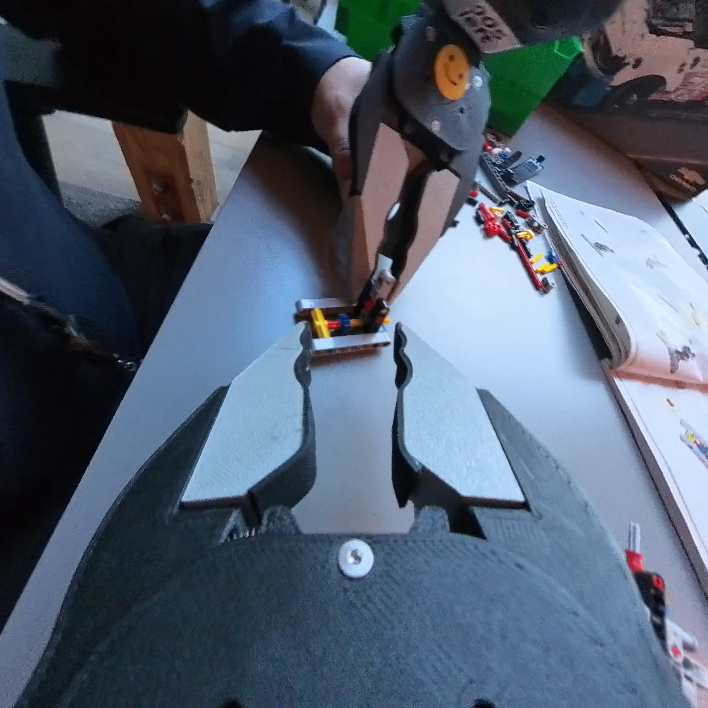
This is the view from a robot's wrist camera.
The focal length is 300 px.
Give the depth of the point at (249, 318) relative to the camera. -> 189 mm.
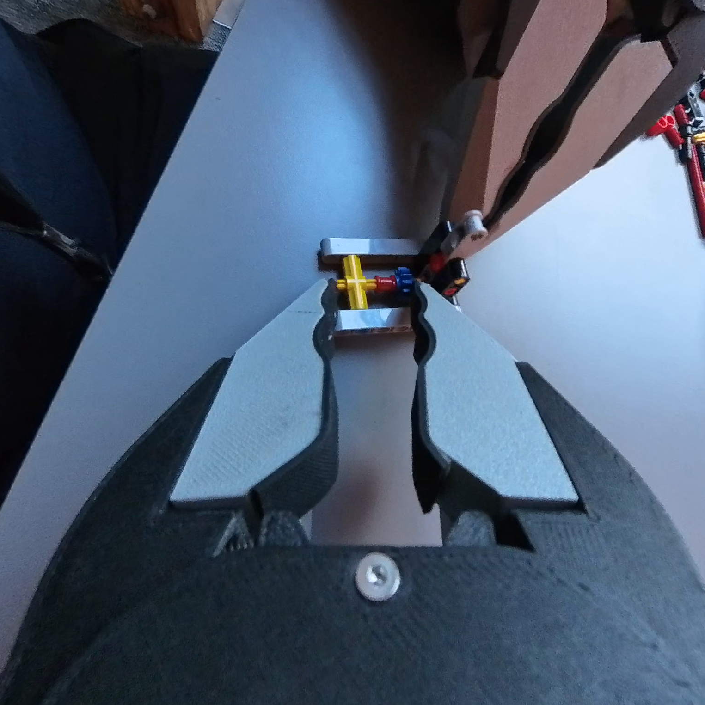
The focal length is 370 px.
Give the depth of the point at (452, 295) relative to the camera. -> 146 mm.
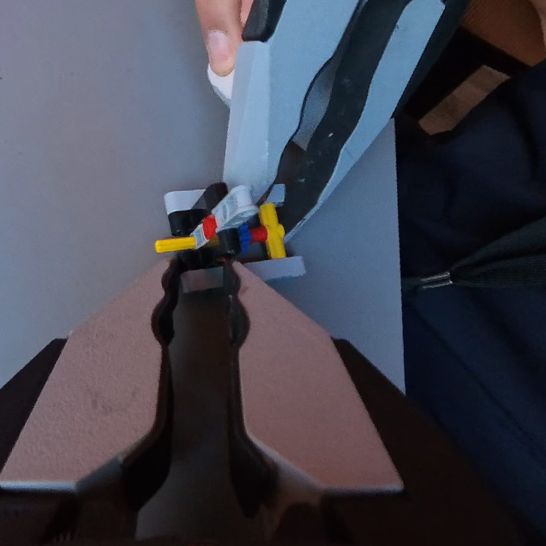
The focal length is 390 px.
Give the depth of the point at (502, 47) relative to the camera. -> 411 mm.
